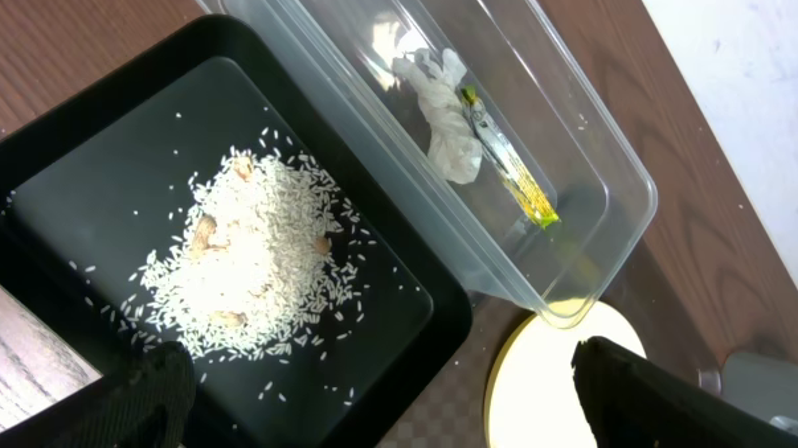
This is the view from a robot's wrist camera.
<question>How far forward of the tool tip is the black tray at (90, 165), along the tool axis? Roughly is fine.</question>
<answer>roughly 17 centimetres</answer>
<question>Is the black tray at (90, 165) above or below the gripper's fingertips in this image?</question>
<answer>above</answer>
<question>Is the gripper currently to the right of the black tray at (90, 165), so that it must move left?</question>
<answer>yes</answer>
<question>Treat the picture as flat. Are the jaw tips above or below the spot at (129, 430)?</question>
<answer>above</answer>
